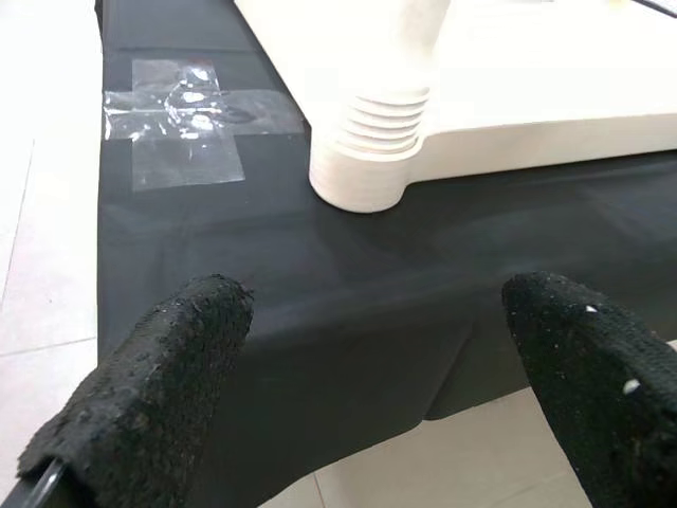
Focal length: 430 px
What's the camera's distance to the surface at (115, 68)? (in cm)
Approx. 28.0 centimetres.
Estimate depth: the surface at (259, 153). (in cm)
Approx. 24.0 centimetres.
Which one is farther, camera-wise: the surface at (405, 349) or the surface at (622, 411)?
The surface at (405, 349).
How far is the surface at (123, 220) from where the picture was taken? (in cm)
Approx. 19.4 centimetres.
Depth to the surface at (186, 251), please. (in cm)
Approx. 18.8 centimetres.
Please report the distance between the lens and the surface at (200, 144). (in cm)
Approx. 23.9 centimetres.
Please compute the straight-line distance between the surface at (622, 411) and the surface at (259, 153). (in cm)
Approx. 21.2 centimetres.
